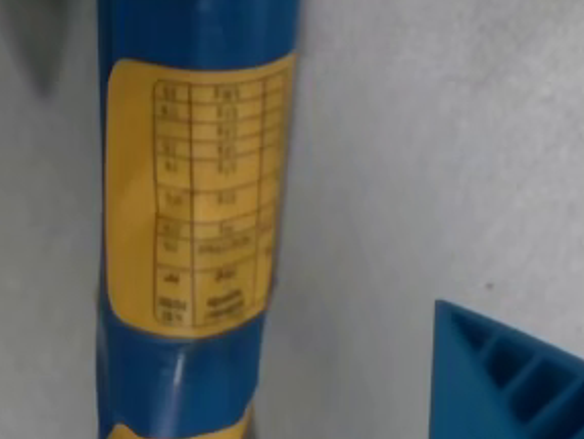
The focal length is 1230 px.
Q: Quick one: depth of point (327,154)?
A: Roughly 248 millimeters
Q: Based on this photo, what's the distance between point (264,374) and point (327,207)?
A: Roughly 40 millimeters
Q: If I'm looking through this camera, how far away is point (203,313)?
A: Roughly 219 millimeters
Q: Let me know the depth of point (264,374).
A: Roughly 265 millimeters
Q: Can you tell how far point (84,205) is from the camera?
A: Roughly 246 millimeters
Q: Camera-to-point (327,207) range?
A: Roughly 252 millimeters
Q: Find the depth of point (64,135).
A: Roughly 240 millimeters
